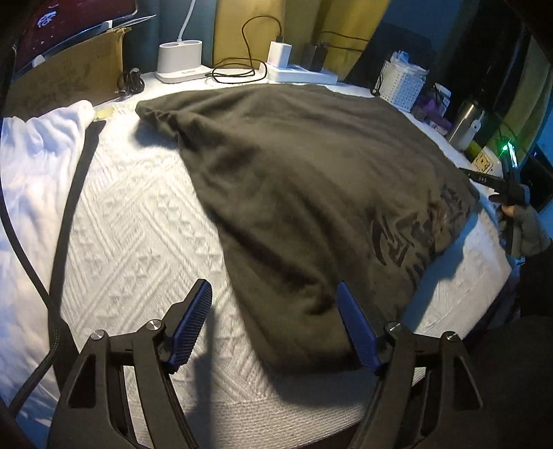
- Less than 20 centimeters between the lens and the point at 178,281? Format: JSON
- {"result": true}
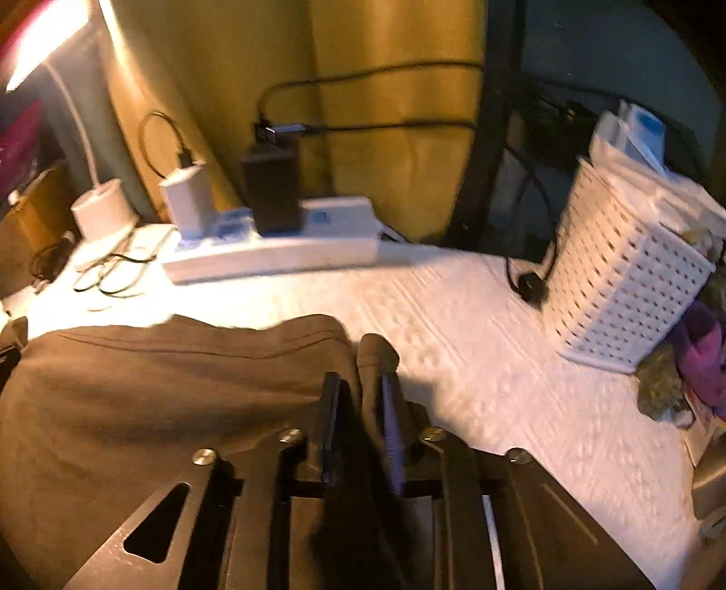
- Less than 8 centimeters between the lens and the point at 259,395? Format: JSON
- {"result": false}
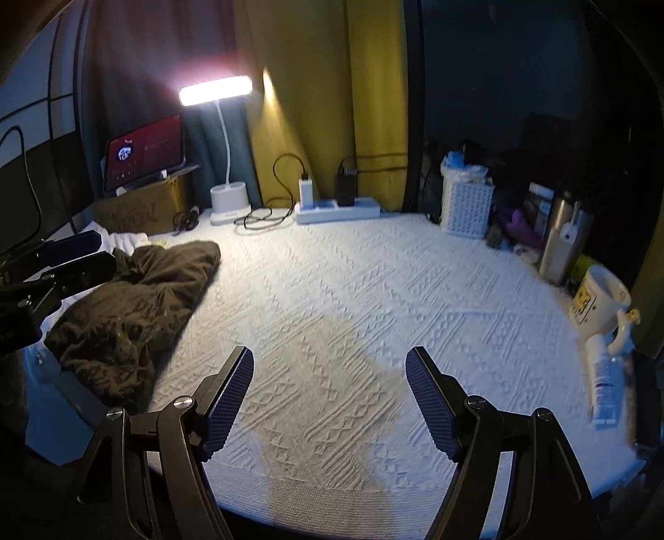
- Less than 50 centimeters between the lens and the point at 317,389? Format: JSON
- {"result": true}
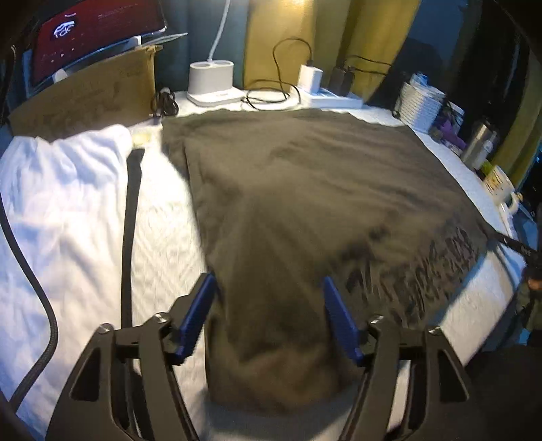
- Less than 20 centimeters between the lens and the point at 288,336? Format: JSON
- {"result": true}
